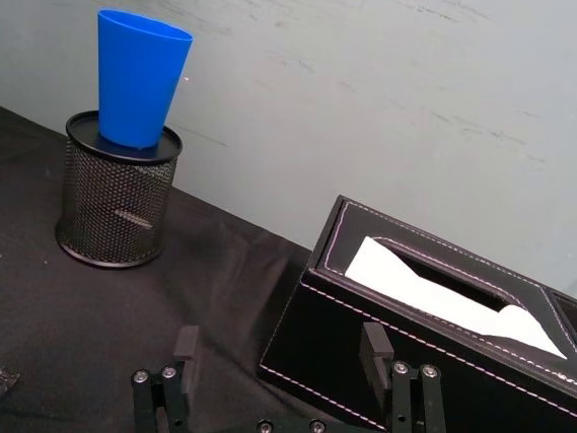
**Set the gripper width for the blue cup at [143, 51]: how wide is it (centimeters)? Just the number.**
5.1

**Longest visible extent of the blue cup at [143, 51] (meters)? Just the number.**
0.094

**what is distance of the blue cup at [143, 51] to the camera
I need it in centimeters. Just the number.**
24.7

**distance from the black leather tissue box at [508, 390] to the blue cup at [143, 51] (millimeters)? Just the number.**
284

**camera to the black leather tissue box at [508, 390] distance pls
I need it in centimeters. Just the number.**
21.1

